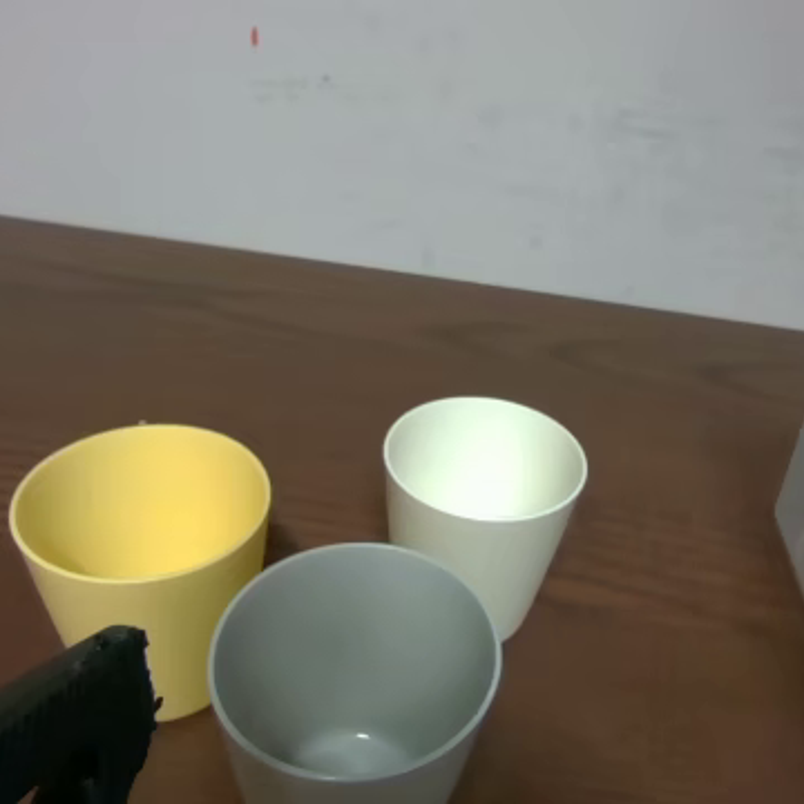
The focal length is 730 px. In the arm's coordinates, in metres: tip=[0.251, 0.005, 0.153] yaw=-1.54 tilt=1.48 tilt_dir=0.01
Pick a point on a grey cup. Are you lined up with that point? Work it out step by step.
Grey cup: at (356, 648)
Going straight down, the gripper lands: below the image
Gap right in the image ≈ -0.023 m
Gap up in the image ≈ 0.099 m
Image right, in the arm's axes = (cos(yaw), sin(yaw)) = (cos(-1.54), sin(-1.54)) = (0.031, -1.000)
Image up, in the arm's axes = (-sin(yaw), cos(yaw)) = (1.000, 0.031)
Move = gap right * image right + gap up * image up = -0.023 * (0.031, -1.000) + 0.099 * (1.000, 0.031) = (0.098, 0.026) m
Target = tip + move = (0.251, 0.005) + (0.098, 0.026) = (0.349, 0.031) m
Distance to move = sqrt(0.098^2 + 0.026^2) = 0.101 m
Lined up (within 0.02 m)? 0.101 >= 0.02, so no
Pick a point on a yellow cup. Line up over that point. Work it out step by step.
Yellow cup: at (144, 505)
Going straight down, the gripper lands: below the image
Gap right in the image ≈ -0.110 m
Gap up in the image ≈ 0.145 m
Image right, in the arm's axes = (cos(yaw), sin(yaw)) = (cos(-1.54), sin(-1.54)) = (0.031, -1.000)
Image up, in the arm's axes = (-sin(yaw), cos(yaw)) = (1.000, 0.031)
Move = gap right * image right + gap up * image up = -0.110 * (0.031, -1.000) + 0.145 * (1.000, 0.031) = (0.142, 0.114) m
Target = tip + move = (0.251, 0.005) + (0.142, 0.114) = (0.393, 0.119) m
Distance to move = sqrt(0.142^2 + 0.114^2) = 0.182 m
Already lined up (within 0.02 m)? 0.182 >= 0.02, so no
